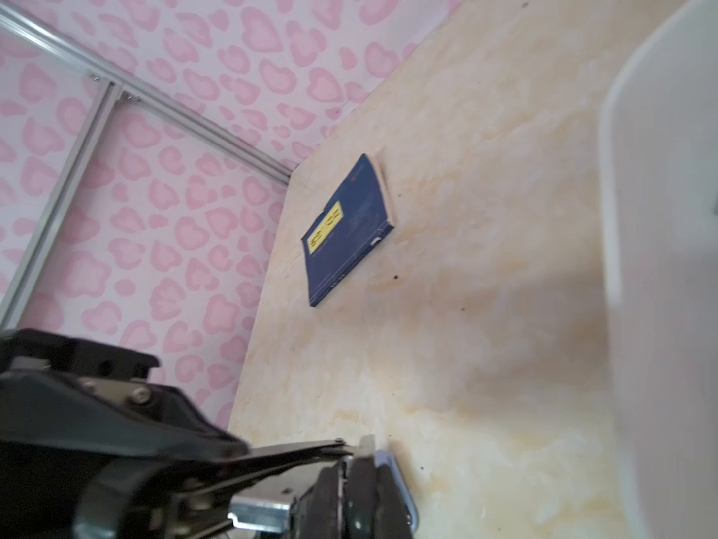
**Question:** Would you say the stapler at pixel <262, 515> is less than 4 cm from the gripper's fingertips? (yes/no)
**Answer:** yes

